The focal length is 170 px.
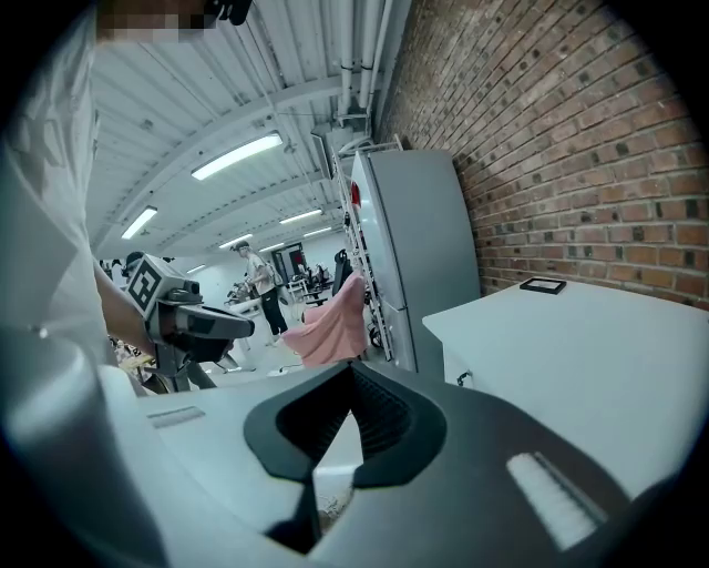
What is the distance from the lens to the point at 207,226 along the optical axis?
136.12 inches

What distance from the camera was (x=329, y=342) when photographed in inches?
47.56

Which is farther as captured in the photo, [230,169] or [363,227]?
[230,169]

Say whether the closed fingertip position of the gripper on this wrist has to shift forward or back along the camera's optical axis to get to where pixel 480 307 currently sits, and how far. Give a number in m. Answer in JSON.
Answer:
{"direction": "forward", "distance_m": 0.381}

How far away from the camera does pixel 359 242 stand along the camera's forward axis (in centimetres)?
141.0

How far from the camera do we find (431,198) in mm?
794

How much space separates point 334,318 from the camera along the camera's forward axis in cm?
114.6

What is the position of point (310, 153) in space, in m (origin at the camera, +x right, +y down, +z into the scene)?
(-0.731, -2.262, 2.458)

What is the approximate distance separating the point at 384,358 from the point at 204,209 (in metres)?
4.677

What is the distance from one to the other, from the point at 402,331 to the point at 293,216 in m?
3.871

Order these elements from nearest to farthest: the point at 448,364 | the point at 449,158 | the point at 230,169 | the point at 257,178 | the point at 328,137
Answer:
the point at 448,364, the point at 449,158, the point at 328,137, the point at 230,169, the point at 257,178

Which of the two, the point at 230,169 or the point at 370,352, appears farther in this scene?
the point at 230,169

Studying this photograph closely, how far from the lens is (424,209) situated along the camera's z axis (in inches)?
31.47

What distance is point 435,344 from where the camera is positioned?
2.962ft

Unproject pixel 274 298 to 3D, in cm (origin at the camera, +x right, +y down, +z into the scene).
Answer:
(-127.2, 24.9, 257.2)

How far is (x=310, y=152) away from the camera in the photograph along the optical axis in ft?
7.968

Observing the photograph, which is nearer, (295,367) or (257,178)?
(295,367)

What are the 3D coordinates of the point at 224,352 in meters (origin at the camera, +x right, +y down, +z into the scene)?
(-0.192, 0.103, 0.206)

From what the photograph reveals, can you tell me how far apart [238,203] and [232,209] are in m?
0.218

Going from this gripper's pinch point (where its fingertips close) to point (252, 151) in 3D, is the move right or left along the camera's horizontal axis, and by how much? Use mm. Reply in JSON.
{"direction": "left", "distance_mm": 1185}

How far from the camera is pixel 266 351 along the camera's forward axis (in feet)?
7.927

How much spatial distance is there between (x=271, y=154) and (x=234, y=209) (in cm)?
179.8

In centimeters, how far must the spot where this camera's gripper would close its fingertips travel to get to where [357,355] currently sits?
124.4

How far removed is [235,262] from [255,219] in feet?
3.913

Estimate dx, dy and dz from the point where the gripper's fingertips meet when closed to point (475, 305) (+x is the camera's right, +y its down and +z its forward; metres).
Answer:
(0.438, 0.024, 0.404)

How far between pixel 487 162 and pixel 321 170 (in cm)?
298.0

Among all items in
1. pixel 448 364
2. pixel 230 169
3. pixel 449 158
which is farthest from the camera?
pixel 230 169
